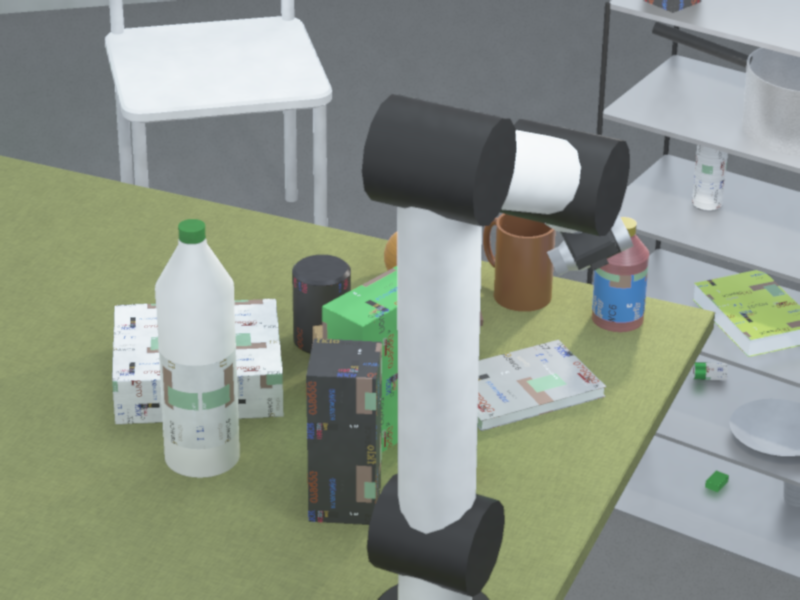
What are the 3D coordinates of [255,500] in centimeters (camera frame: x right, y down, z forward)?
(-16.5, 22.9, 243.2)

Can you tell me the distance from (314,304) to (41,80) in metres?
3.040

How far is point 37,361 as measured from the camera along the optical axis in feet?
8.775

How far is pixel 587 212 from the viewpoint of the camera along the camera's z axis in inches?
83.23

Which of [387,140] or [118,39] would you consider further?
[118,39]

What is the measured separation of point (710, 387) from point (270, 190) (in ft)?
4.759

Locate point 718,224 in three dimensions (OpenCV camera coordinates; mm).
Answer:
(550, -130, 3667)

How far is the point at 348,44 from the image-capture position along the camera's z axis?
5.729 metres

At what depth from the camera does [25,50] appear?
5675mm

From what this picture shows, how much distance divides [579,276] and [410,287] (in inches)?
108.83

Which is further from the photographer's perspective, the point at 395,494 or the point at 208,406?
the point at 208,406

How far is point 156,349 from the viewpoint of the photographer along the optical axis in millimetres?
2586

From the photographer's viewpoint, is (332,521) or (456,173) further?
(332,521)

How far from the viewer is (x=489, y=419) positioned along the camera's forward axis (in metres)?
2.553

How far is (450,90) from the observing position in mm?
5494

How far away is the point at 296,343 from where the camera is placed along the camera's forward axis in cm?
270.1

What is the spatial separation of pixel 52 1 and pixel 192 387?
3.682 meters

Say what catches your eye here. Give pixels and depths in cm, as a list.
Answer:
- can (315, 292): 264.0 cm
- bottle (622, 287): 271.2 cm
